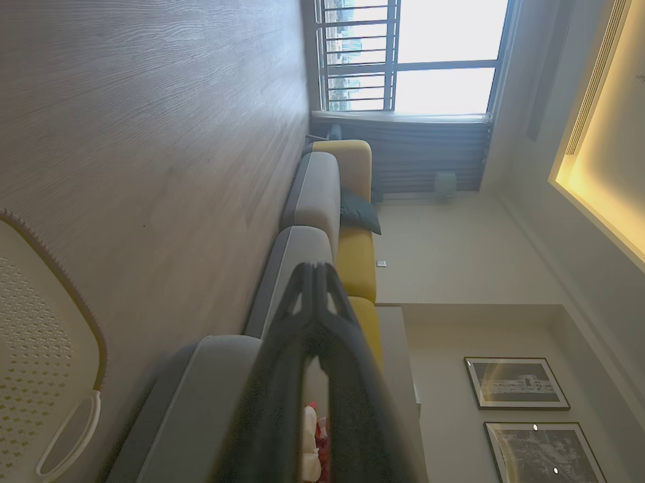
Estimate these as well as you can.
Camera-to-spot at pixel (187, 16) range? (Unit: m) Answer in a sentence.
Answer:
From the lens, the spot at pixel (187, 16) is about 0.95 meters away.
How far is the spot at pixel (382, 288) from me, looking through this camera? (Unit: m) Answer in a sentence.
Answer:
In this image, the depth of the spot at pixel (382, 288) is roughly 2.78 meters.
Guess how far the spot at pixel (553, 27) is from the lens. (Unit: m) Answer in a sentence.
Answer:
The image puts the spot at pixel (553, 27) at a depth of 3.14 meters.
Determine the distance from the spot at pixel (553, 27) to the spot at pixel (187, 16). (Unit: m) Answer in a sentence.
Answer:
From the spot at pixel (553, 27) to the spot at pixel (187, 16) it is 3.81 meters.
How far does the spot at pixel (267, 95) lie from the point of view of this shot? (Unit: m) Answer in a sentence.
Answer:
The distance from the camera to the spot at pixel (267, 95) is 1.86 meters.
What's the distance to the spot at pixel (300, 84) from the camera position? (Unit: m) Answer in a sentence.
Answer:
The camera is separated from the spot at pixel (300, 84) by 2.99 meters.
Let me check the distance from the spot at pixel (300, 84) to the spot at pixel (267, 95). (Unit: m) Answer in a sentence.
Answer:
The spot at pixel (300, 84) and the spot at pixel (267, 95) are 1.29 meters apart.
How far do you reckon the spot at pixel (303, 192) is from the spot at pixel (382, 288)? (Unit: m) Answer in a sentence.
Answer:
The distance from the spot at pixel (303, 192) to the spot at pixel (382, 288) is 1.09 meters.
